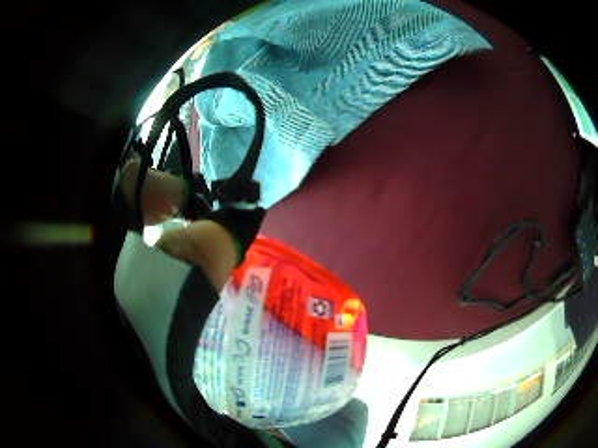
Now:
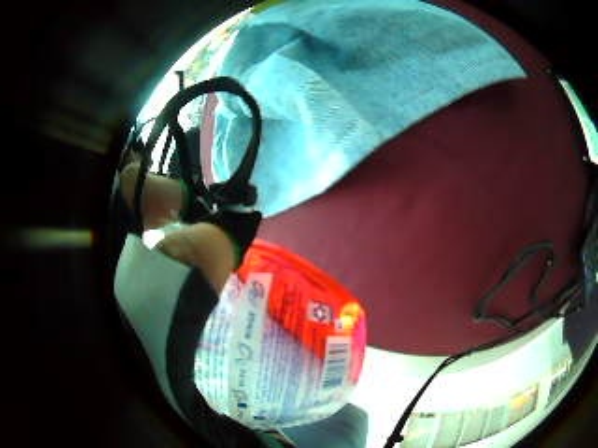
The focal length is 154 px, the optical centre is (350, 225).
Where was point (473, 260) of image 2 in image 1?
[452, 241]
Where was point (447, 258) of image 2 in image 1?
[424, 240]
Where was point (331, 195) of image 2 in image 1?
[305, 184]
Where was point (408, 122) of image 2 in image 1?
[368, 112]
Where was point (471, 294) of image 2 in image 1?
[456, 276]
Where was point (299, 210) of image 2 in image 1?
[282, 204]
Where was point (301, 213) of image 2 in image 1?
[281, 205]
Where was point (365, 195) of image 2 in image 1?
[336, 184]
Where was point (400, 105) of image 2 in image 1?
[359, 97]
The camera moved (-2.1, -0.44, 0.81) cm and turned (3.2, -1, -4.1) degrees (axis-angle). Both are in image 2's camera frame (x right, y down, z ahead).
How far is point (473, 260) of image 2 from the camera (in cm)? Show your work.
Match in image 1: (452, 241)
Lens distortion: too large to triangulate
Estimated depth ≈ 11.2 cm
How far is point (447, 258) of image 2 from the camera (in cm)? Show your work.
Match in image 1: (424, 240)
Lens distortion: too large to triangulate
Estimated depth ≈ 12.6 cm
